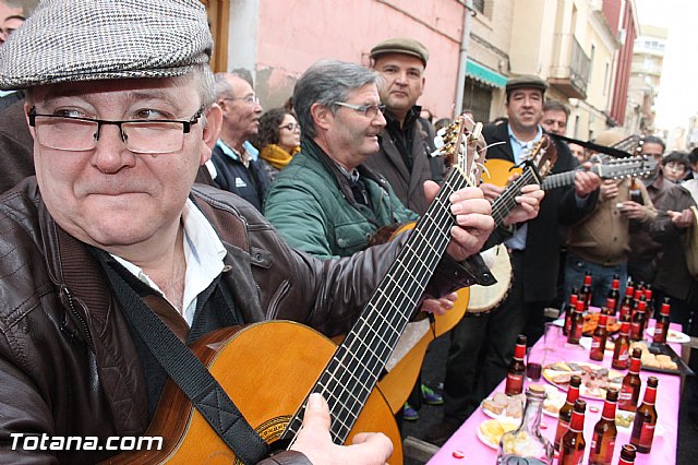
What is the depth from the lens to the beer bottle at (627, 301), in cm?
377.3
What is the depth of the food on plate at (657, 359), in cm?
309.6
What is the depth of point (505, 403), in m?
2.42
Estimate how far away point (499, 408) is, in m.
2.38
